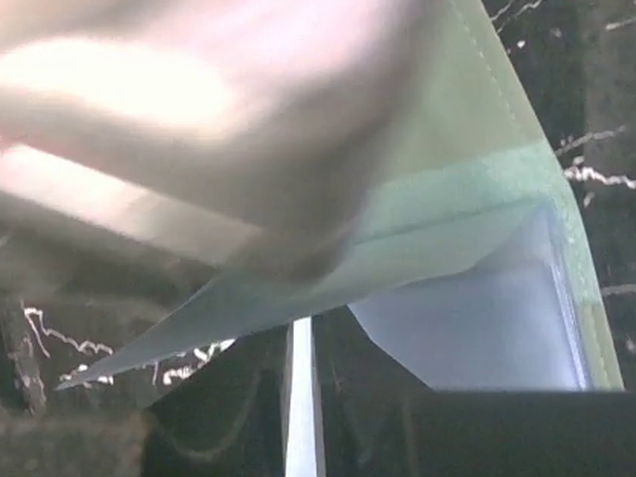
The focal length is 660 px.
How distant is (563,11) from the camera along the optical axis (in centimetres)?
14.1

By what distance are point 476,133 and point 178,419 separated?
0.334 ft

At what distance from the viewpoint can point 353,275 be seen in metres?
0.168

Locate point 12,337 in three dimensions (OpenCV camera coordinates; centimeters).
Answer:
(-12.1, 3.9, 26.0)

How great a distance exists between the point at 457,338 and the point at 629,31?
7.9cm

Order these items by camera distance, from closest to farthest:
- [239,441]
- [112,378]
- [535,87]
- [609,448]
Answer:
[609,448] → [239,441] → [535,87] → [112,378]

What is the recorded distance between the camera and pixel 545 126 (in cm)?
14.6

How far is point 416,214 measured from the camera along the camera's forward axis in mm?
161

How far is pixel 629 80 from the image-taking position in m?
0.136

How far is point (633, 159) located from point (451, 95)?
0.134 feet

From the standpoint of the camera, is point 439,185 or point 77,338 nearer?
point 439,185

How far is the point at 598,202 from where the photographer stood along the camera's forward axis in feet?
0.471

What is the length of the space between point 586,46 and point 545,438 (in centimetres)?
12.6

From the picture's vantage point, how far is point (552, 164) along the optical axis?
0.146m

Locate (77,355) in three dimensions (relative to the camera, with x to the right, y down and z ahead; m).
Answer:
(-0.086, 0.042, 0.238)

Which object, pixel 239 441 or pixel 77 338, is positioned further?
pixel 77 338

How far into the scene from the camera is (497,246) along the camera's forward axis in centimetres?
15.4

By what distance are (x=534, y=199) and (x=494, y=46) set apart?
0.036 meters

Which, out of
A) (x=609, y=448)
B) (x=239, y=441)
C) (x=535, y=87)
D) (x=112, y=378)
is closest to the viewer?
(x=609, y=448)

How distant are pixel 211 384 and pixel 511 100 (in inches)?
3.79

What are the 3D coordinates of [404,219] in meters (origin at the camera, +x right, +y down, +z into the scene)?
(0.021, -0.005, 0.162)

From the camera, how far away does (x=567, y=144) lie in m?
0.145
